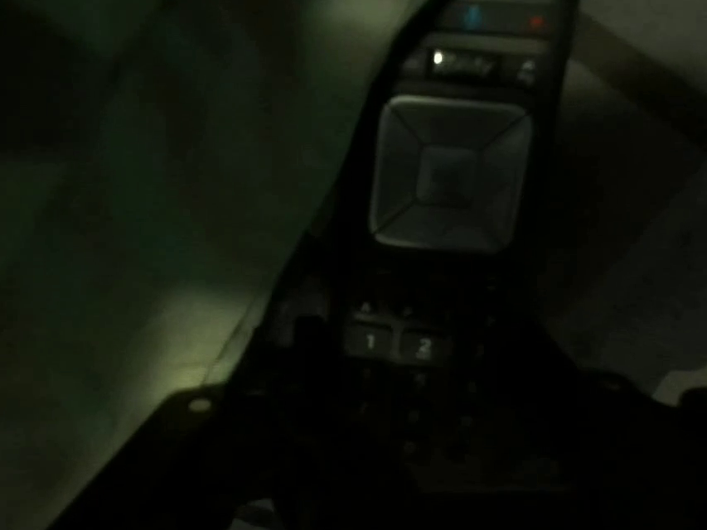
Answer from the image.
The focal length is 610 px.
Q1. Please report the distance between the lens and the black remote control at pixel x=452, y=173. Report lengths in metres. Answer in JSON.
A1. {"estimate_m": 0.133}

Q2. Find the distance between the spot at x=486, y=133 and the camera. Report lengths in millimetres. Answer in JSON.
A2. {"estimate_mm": 130}

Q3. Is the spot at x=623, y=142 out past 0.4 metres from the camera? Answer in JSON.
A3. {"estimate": false}

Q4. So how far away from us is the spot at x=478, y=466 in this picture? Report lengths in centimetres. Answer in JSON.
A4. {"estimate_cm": 15.1}

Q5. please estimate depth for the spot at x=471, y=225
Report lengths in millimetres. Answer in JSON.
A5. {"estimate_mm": 137}

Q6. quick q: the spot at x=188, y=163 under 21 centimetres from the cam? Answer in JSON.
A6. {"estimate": true}

